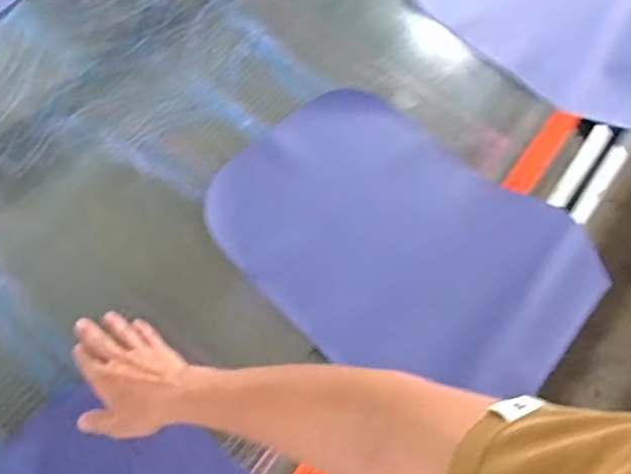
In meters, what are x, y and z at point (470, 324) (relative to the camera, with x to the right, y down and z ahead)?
(0.186, 0.105, 0.750)

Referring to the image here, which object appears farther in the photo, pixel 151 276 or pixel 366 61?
pixel 366 61

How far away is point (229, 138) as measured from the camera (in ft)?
2.873

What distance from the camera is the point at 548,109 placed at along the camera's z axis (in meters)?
0.940

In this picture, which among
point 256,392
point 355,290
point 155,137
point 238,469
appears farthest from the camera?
point 155,137

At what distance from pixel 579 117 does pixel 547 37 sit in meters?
0.157

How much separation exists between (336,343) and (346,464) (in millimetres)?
310

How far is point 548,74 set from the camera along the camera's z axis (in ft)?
3.307

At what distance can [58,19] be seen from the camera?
0.955 metres

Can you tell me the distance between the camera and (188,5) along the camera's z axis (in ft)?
3.259

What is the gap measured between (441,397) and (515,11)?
837mm

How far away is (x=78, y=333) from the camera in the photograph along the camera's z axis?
71.5cm

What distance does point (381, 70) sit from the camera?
985mm

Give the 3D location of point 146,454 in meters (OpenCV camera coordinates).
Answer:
(-0.181, 0.233, 0.684)

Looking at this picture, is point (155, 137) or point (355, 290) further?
point (155, 137)

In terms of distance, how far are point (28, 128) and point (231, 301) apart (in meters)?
0.382

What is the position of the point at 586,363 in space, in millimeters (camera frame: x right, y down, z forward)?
(675, 315, 1549)

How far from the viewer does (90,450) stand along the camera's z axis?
690mm

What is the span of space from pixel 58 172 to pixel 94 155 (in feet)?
0.167

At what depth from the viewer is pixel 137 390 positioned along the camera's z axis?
611 millimetres

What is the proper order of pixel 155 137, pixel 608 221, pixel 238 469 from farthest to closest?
pixel 608 221, pixel 155 137, pixel 238 469

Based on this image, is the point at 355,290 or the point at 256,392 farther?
the point at 355,290

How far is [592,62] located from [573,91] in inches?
2.01
